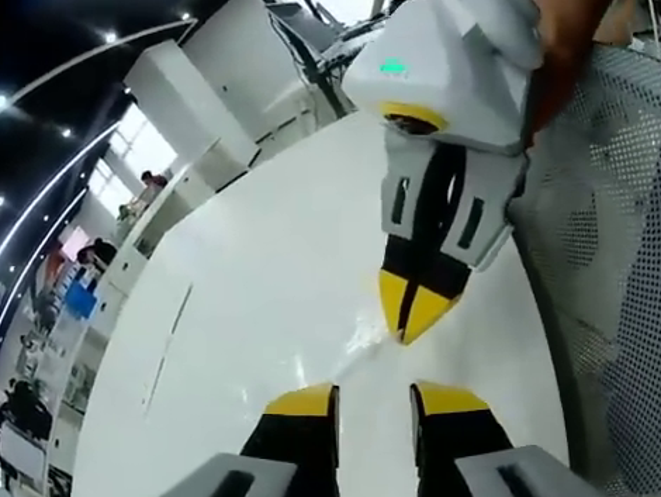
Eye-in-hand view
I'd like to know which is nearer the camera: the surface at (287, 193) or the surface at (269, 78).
the surface at (287, 193)

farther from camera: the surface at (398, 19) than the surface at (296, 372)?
no

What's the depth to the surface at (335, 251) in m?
0.382 meters

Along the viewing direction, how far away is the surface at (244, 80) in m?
4.240 meters

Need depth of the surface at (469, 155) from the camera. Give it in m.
0.143 meters

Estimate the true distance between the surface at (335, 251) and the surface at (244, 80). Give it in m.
4.972 meters

